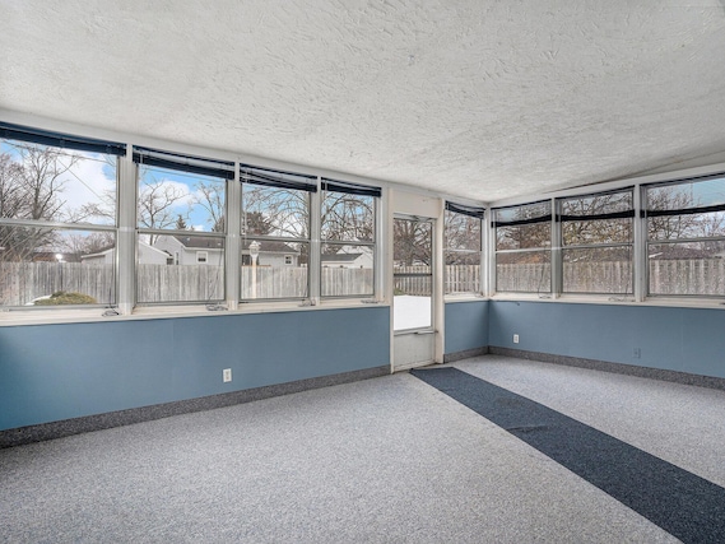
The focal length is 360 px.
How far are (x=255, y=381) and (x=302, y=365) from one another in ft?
1.74

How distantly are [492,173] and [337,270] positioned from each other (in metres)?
2.21

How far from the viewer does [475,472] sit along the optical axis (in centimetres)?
234

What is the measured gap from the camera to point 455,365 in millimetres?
5094

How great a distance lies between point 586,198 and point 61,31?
5638 millimetres

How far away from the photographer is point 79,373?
9.15 feet

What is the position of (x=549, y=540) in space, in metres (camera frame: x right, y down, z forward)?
(0.90, 1.29, 1.74)

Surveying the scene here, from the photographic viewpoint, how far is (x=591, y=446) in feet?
8.80

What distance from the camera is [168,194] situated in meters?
3.33

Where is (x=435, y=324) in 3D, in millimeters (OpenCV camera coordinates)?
(1051, 761, 5238)

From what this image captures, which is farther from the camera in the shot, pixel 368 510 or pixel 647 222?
pixel 647 222

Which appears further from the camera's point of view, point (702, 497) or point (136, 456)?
point (136, 456)

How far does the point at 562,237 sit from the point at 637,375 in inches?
78.0

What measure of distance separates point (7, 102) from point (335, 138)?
2407 millimetres

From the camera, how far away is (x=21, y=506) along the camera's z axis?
194 cm

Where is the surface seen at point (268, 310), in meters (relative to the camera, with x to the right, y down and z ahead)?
(-0.98, 0.40, 3.70)

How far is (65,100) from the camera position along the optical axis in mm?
2489

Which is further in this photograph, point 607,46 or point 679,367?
point 679,367

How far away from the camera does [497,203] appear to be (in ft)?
19.3

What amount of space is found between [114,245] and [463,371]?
417cm

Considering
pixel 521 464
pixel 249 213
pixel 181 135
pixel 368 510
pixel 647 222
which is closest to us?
pixel 368 510

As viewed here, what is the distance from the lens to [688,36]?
188 cm

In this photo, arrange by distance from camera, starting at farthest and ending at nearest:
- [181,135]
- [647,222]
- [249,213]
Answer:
[647,222]
[249,213]
[181,135]
